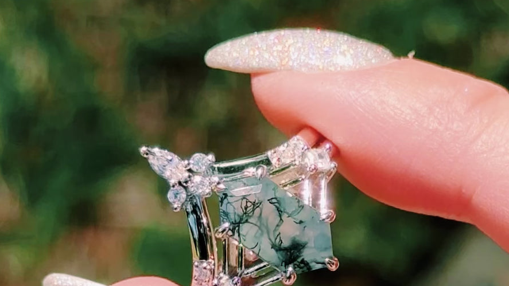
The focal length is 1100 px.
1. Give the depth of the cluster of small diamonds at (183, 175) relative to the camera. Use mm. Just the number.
101
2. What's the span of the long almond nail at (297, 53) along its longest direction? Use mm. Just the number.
19
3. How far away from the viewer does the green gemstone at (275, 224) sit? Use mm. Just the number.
101
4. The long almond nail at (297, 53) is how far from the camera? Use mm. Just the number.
113
